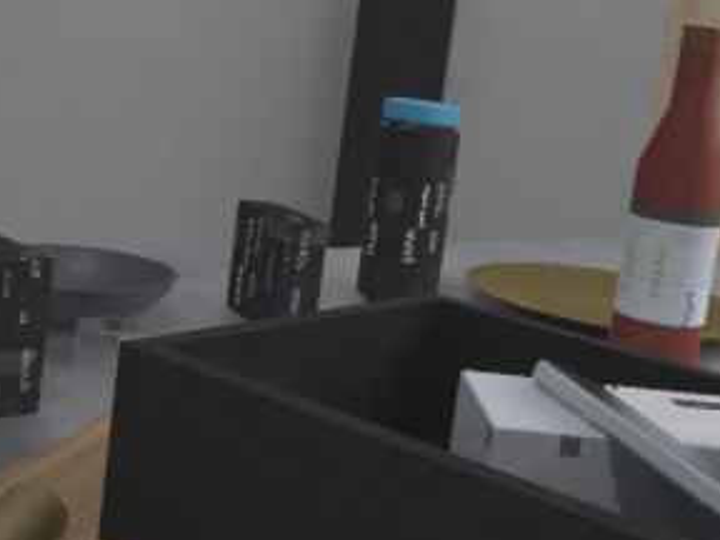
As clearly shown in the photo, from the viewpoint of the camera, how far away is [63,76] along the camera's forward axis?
273.9 centimetres

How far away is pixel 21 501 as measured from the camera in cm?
41.2

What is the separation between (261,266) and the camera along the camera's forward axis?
2.571ft

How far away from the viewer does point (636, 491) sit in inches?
16.04

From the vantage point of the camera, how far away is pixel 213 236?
9.422ft

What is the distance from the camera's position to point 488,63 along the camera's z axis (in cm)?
288.9

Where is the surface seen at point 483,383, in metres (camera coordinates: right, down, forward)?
(0.046, 0.042, 0.447)

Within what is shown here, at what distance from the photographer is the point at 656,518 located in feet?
1.34

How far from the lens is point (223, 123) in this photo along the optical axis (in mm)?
2819

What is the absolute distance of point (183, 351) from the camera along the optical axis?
1.472ft
